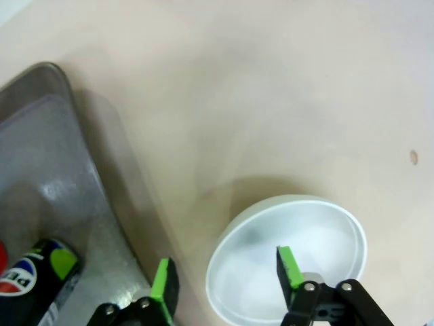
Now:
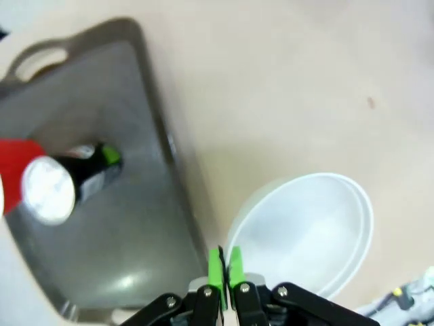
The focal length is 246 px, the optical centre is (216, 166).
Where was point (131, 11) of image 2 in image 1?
[59, 47]
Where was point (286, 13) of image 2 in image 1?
[303, 28]
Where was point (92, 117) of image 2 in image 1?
[34, 205]
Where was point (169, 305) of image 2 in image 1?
on the gripper
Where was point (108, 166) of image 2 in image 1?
[61, 286]
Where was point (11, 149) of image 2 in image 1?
out of view
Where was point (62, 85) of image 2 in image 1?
out of view
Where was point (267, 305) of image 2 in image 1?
on the gripper
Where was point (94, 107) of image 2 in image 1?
[34, 193]
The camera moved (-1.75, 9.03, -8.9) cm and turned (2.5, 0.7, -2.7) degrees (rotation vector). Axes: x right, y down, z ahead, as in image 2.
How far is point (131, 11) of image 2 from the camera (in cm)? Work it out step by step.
Same point in image 1: (59, 47)
Lens distortion: too large to triangulate
Depth ≈ 23.4 cm
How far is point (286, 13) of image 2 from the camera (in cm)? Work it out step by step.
Same point in image 1: (303, 28)
Lens distortion: too large to triangulate
Depth ≈ 24.1 cm
